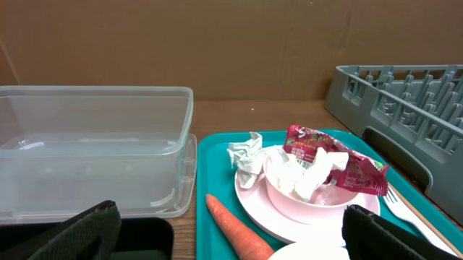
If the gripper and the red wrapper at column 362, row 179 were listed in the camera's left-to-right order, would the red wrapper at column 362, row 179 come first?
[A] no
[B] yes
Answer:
A
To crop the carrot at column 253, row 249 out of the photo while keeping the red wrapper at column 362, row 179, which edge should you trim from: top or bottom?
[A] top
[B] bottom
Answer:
B
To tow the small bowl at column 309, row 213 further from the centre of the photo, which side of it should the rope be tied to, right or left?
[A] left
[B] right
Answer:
B
